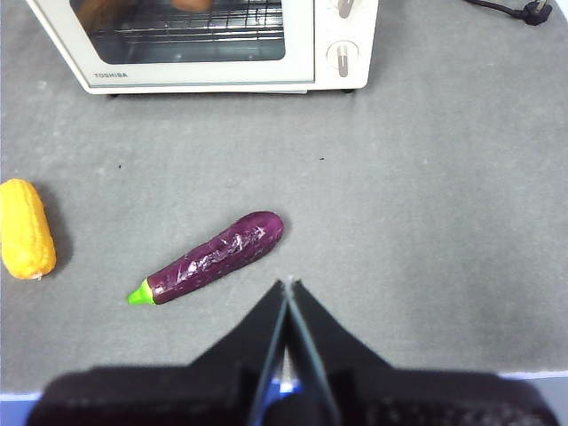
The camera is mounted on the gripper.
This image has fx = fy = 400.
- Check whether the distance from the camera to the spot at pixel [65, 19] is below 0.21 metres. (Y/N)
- N
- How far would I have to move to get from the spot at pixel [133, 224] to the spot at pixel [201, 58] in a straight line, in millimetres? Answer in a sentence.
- Going straight from the spot at pixel [133, 224] to the spot at pixel [201, 58] covers 210 millimetres.
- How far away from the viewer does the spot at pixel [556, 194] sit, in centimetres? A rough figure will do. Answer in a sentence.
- The estimated depth of the spot at pixel [556, 194] from the camera is 44 centimetres.
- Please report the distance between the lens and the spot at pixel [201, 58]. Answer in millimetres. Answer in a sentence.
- Measured from the camera, the spot at pixel [201, 58] is 476 millimetres away.
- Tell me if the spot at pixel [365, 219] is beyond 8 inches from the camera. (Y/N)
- Y
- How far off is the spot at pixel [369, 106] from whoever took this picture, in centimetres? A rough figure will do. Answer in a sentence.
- The distance from the camera to the spot at pixel [369, 106] is 52 centimetres.
